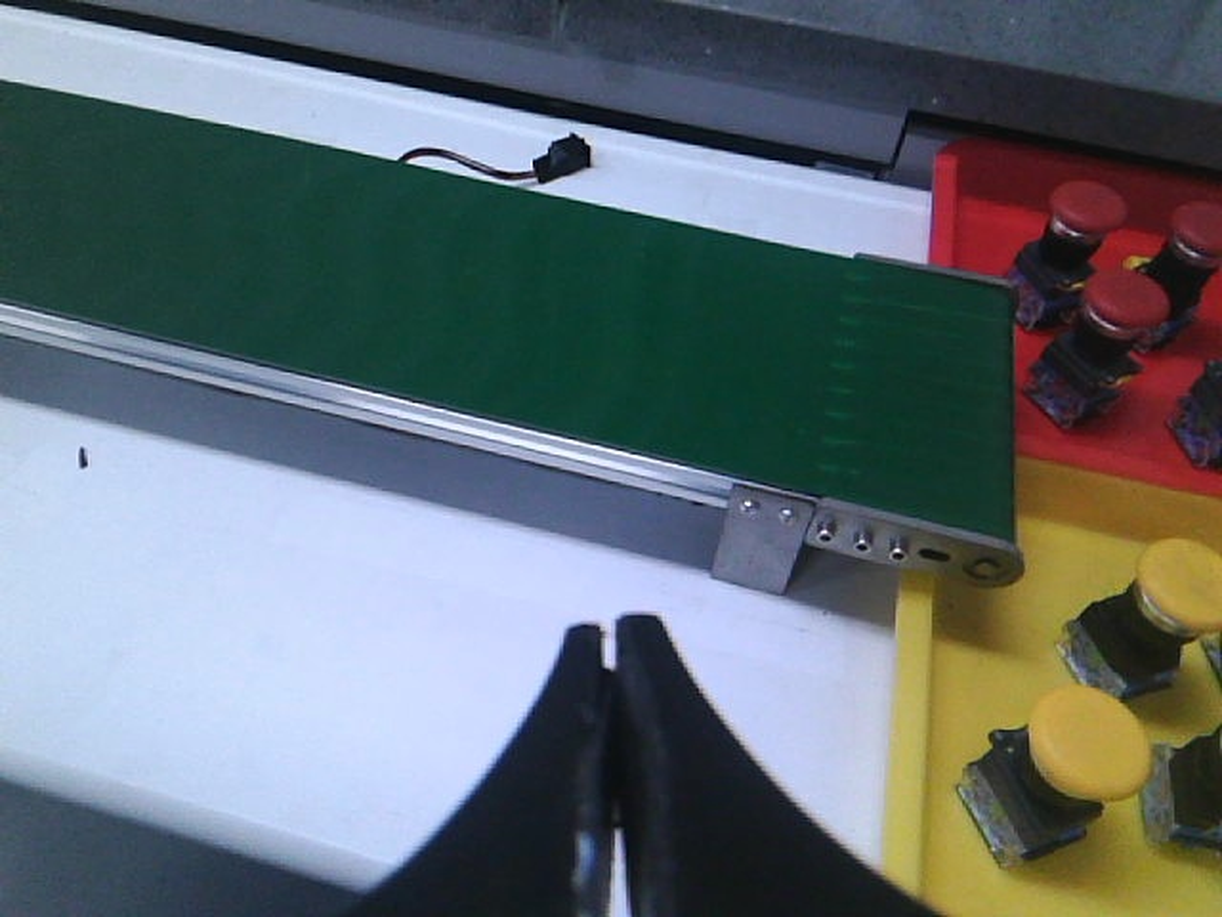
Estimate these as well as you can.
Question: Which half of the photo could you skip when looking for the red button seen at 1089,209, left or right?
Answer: left

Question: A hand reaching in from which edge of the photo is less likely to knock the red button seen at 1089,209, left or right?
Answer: left

